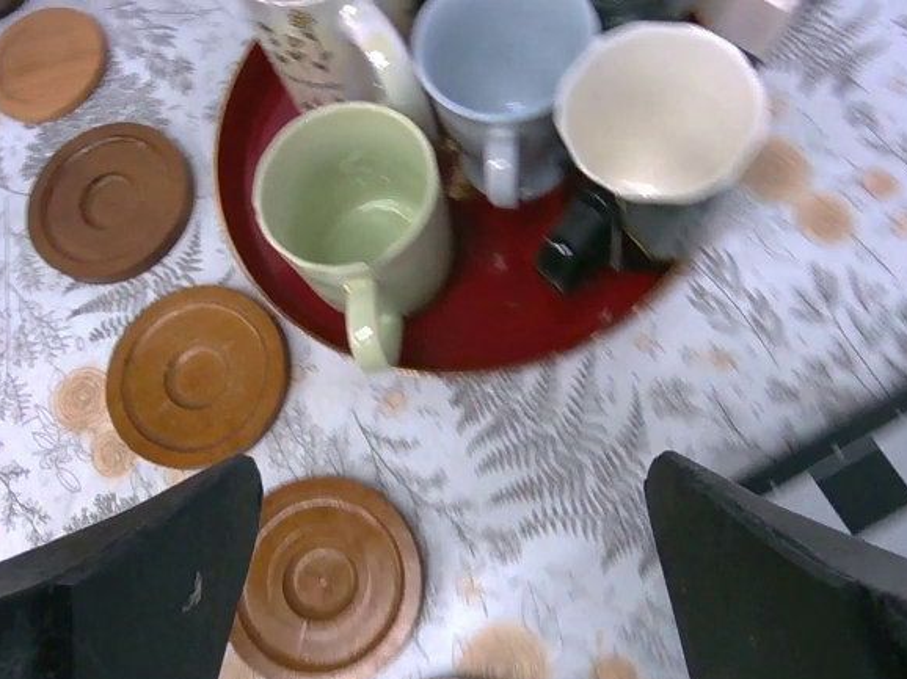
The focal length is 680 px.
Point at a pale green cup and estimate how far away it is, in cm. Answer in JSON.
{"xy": [346, 187], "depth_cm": 37.5}
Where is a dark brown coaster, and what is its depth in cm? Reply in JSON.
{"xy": [331, 591], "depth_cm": 35.3}
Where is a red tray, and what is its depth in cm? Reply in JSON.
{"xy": [498, 322], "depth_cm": 38.0}
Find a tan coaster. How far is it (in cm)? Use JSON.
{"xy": [46, 61], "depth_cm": 46.7}
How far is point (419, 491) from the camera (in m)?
0.367
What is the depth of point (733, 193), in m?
0.388
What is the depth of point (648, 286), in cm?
37.0
